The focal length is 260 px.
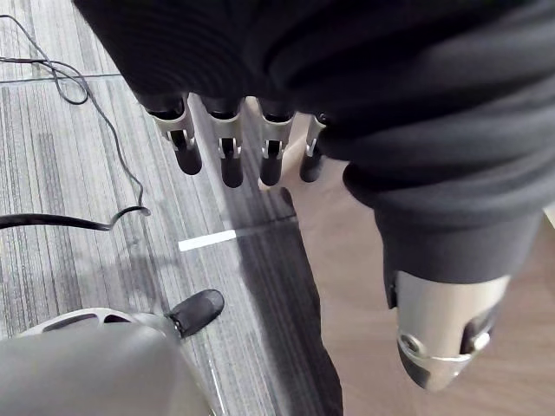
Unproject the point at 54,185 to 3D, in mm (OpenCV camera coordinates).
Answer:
(-531, -70, 604)

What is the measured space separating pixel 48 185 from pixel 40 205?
0.170 ft

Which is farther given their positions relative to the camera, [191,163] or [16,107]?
[16,107]

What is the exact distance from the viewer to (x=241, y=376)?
22.82 inches

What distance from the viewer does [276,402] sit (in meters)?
0.582

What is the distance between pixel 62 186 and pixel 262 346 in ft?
1.950

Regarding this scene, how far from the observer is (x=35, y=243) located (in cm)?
55.5

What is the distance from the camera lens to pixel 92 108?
68.7 cm

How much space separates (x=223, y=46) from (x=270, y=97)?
0.019m

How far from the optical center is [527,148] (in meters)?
0.042

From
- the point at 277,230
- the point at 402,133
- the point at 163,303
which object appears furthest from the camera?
the point at 277,230

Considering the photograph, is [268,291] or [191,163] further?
[268,291]

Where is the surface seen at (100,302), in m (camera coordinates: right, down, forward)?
(-0.387, 0.180, 0.552)

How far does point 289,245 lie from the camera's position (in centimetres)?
70.2

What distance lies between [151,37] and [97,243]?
0.660 m

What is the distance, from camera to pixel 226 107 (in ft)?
0.413

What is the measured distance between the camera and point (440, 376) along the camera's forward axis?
2.95 inches
